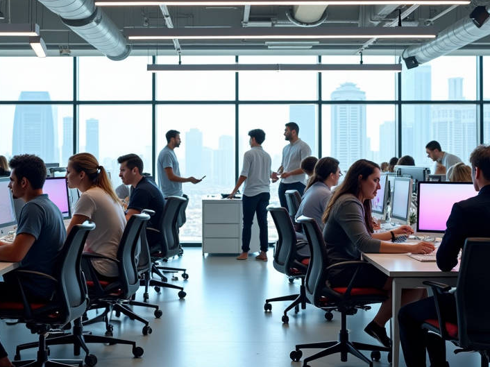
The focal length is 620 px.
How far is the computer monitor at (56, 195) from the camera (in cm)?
550.0
